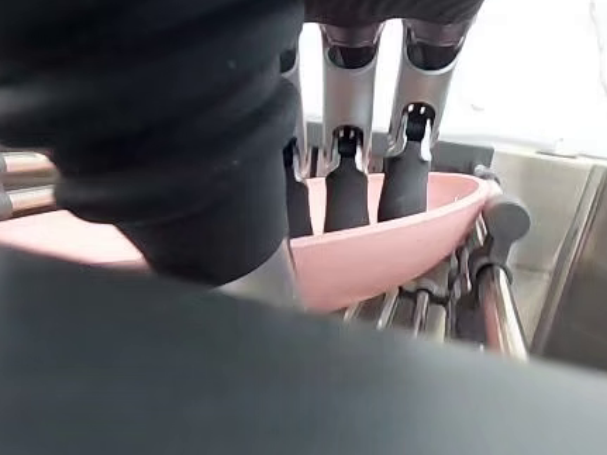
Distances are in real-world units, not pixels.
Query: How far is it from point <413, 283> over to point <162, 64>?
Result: Approximately 0.091m.
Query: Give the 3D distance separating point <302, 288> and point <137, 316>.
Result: Approximately 0.036m.
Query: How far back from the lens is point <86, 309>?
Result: Approximately 0.065m.
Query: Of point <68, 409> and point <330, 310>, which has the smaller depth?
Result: Point <68, 409>.
